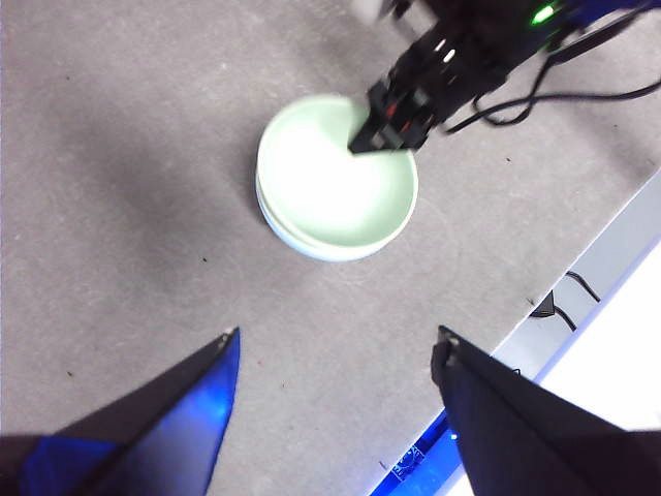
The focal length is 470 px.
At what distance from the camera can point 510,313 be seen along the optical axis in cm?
47.6

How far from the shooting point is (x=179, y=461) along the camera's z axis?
0.303ft

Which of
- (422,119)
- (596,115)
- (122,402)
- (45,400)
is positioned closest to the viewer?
(122,402)

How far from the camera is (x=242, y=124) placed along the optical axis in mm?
499

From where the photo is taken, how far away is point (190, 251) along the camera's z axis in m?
0.45

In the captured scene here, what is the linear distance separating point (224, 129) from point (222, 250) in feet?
0.44

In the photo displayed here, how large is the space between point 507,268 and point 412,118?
0.697 feet

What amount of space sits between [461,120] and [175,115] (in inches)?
12.45

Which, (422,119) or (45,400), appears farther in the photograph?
(45,400)

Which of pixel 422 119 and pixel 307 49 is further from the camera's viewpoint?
pixel 307 49

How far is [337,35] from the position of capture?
55.4 cm

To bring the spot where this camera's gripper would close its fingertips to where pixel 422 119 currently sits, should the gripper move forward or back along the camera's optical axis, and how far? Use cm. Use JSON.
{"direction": "forward", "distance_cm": 23.1}

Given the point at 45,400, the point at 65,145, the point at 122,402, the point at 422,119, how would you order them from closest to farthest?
1. the point at 122,402
2. the point at 422,119
3. the point at 45,400
4. the point at 65,145

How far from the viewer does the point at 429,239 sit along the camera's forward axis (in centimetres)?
49.0

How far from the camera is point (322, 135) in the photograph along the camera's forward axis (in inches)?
16.61

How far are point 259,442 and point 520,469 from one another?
36.0cm

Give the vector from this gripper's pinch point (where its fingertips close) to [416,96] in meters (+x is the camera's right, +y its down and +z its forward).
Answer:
(0.059, -0.141, 0.219)

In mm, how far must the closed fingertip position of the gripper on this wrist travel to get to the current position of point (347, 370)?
316

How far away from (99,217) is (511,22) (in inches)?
15.03

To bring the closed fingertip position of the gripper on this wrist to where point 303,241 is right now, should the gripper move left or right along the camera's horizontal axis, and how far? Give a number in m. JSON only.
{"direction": "left", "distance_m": 0.029}

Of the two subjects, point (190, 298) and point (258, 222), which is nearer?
point (190, 298)

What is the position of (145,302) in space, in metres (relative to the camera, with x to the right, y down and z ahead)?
(-0.175, 0.049, 0.427)

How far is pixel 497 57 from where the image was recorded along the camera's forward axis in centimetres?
30.9

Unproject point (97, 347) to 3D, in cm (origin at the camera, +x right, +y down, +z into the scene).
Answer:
(-20.9, 8.6, 41.0)

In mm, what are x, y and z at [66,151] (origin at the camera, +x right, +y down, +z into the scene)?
(-265, -95, 460)

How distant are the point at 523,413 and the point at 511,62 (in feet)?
0.93

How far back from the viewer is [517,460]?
3.39 inches
